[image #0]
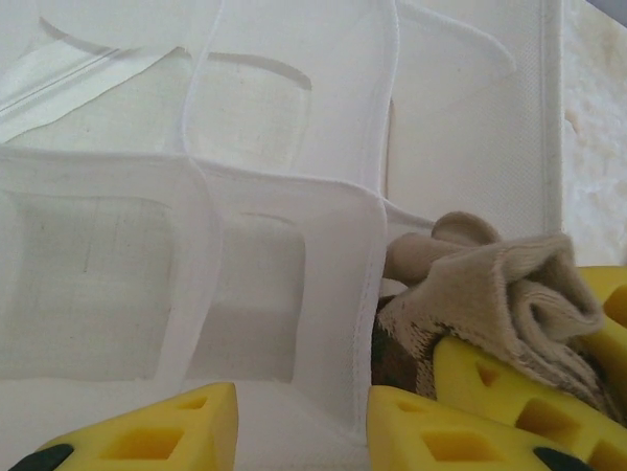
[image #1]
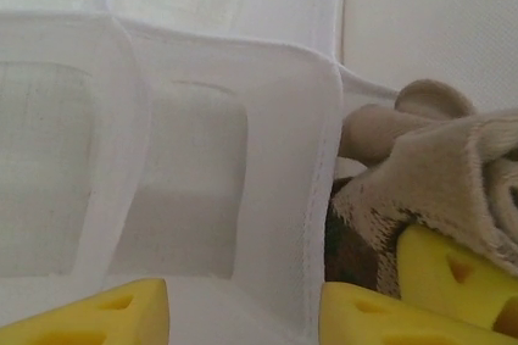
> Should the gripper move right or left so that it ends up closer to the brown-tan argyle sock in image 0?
right
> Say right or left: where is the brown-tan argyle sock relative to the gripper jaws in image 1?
right
